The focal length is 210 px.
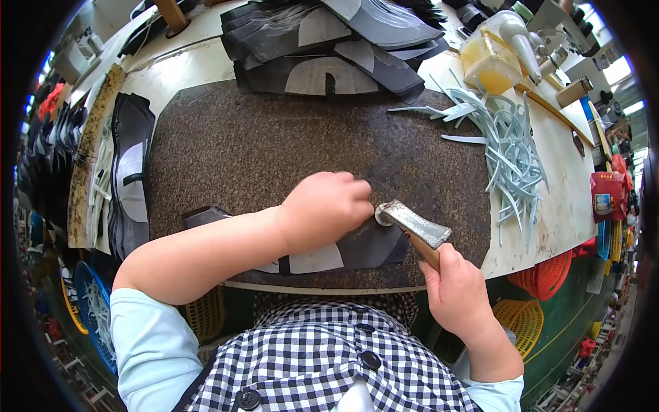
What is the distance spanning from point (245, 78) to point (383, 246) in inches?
13.89

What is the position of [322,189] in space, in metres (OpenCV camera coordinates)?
(-0.014, -0.017, 0.214)

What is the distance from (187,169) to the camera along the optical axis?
281 millimetres

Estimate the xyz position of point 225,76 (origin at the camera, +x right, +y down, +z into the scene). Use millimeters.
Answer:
(-221, -257, 316)

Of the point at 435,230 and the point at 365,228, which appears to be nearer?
the point at 435,230

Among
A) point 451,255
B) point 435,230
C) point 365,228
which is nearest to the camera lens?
point 435,230

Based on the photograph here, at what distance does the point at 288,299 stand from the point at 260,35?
0.441 meters

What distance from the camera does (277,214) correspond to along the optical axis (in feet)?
0.713

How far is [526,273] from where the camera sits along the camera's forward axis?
95.5 cm

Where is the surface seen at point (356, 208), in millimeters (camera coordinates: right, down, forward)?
(20, 3, 217)

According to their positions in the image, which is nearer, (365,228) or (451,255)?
(451,255)

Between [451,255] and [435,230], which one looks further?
[451,255]

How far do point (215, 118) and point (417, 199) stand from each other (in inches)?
14.00

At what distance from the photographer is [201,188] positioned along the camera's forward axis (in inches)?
11.04

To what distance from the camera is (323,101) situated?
0.996 ft

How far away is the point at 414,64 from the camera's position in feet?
0.981

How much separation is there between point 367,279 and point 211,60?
53.6 cm

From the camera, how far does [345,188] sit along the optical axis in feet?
0.715

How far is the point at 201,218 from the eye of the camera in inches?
10.42

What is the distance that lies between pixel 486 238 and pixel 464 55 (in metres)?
0.421

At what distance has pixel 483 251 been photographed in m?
0.306

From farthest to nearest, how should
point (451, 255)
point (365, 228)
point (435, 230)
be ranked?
point (365, 228), point (451, 255), point (435, 230)

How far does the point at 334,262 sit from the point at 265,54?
0.318m
